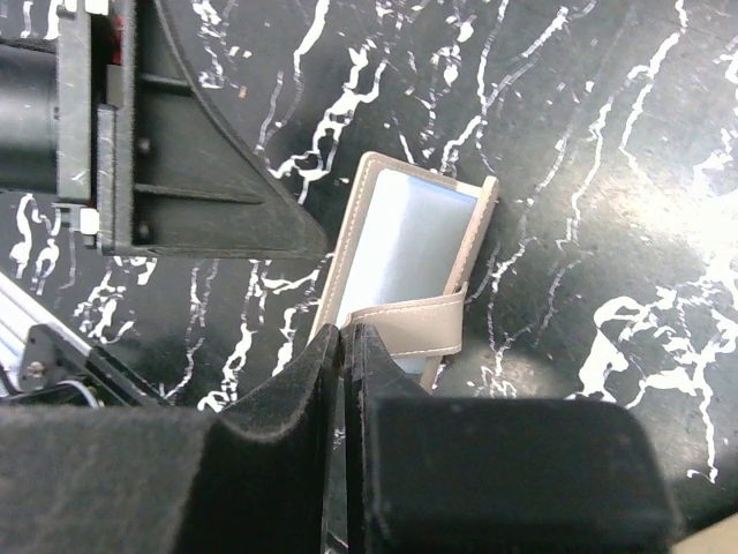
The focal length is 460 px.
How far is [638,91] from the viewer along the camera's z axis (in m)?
0.20

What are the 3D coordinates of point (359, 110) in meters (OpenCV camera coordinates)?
(-0.006, -0.099, 0.263)

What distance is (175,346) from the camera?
1.108ft

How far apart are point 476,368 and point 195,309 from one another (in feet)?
0.67

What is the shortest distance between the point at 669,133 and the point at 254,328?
0.840 feet

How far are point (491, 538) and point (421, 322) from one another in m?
0.12

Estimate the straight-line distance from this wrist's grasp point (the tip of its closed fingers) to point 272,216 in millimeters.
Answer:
66

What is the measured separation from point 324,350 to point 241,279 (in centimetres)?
20.9

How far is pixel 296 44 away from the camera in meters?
0.28

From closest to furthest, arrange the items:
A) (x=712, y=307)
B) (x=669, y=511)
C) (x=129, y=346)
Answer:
(x=669, y=511) < (x=712, y=307) < (x=129, y=346)

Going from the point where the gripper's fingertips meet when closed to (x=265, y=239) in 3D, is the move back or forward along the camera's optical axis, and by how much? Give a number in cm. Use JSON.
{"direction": "forward", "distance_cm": 3.8}

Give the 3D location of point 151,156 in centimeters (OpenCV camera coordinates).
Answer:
(-8.1, -4.6, 16.6)

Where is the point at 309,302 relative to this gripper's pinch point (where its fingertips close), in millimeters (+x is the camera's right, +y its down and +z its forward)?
(-30, -3, 137)

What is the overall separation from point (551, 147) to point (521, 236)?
1.79 inches

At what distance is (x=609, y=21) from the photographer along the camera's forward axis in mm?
208

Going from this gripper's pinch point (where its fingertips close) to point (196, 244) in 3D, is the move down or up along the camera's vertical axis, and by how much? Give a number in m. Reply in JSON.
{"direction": "up", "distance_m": 0.031}

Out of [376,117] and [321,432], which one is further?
[376,117]

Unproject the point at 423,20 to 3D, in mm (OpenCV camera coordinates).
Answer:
(29, -141, 244)

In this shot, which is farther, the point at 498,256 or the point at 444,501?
the point at 498,256

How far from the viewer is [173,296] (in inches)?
13.19

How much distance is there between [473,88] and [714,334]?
163 mm

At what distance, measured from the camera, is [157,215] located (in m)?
0.17

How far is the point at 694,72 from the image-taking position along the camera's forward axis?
7.73 inches

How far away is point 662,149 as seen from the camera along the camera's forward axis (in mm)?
203

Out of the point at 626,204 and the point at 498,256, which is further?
the point at 498,256

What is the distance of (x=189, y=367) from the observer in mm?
333

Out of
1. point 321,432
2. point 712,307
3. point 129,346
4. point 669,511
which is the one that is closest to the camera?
point 669,511
